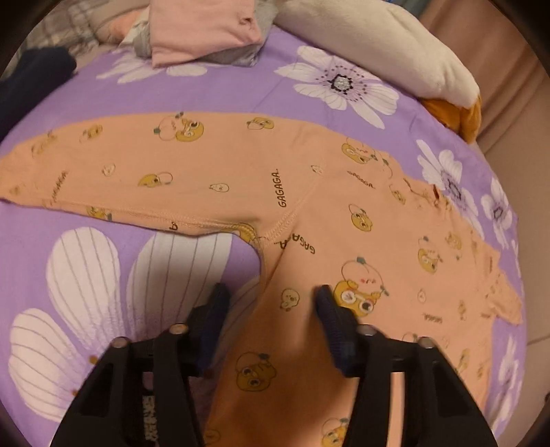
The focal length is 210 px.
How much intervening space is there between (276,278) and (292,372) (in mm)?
60

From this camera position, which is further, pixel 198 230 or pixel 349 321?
pixel 198 230

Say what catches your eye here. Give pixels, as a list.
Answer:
- dark navy garment (31, 86)
- purple flowered bedspread (86, 268)

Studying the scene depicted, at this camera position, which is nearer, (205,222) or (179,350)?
(179,350)

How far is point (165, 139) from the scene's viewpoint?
17.6cm

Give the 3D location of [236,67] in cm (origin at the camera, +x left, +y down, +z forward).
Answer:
(6.7, -30.4, 29.1)

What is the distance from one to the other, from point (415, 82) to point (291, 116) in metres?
0.340

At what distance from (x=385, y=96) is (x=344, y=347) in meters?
0.473

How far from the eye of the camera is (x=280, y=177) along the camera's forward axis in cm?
18.3

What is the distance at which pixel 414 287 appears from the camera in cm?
16.8

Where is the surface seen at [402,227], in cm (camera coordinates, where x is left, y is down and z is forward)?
(-14.2, -0.9, 20.3)

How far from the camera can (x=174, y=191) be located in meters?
0.152

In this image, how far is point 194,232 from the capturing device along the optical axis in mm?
140

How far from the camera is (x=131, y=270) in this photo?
12.1 cm

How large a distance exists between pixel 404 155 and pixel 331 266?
27.8cm

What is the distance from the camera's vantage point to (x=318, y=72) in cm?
33.5

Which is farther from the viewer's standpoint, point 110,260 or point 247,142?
point 247,142

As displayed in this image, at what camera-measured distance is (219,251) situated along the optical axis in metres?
0.145
